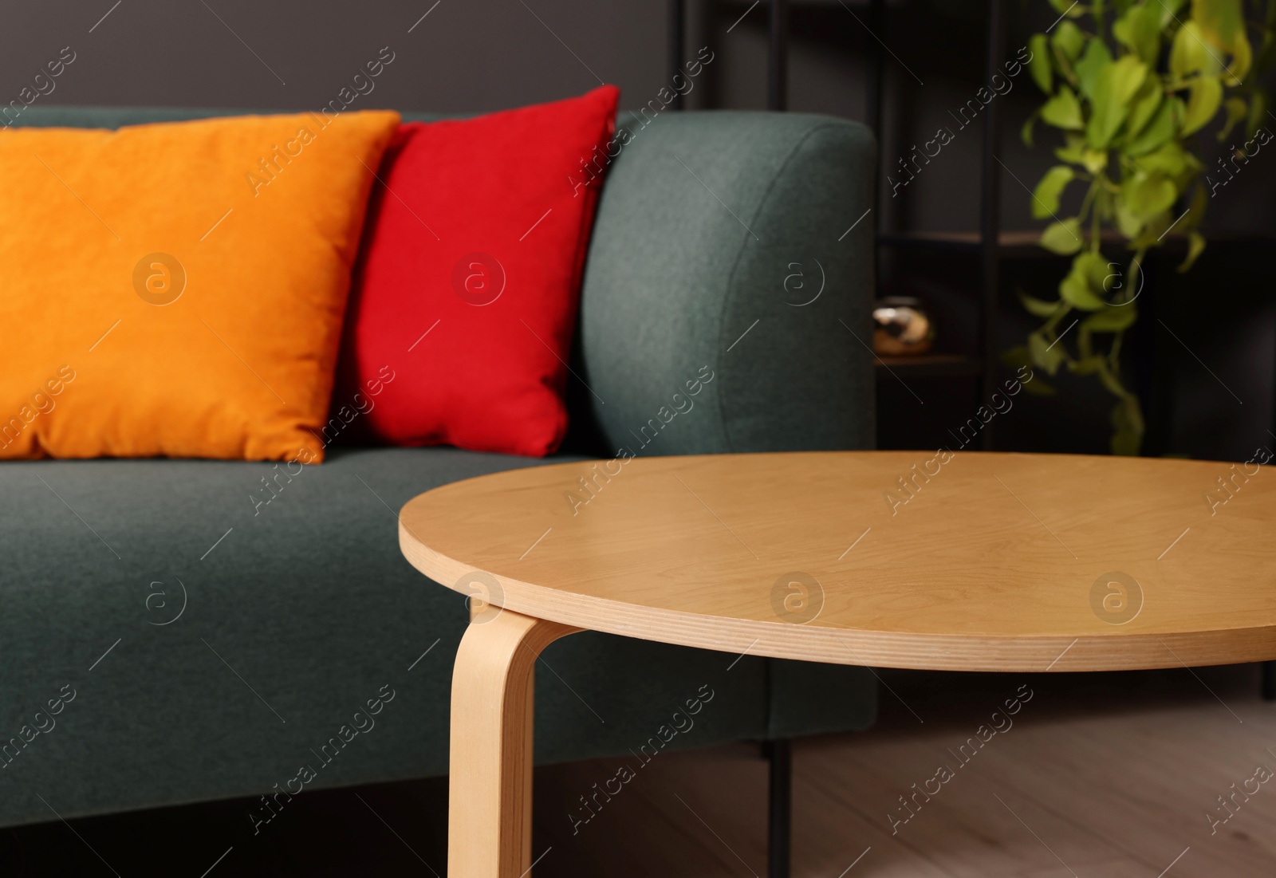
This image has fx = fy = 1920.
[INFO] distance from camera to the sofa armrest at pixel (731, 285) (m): 2.0
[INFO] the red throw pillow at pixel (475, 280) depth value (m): 2.2
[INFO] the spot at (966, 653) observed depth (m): 1.4
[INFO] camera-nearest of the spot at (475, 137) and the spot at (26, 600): spot at (26, 600)
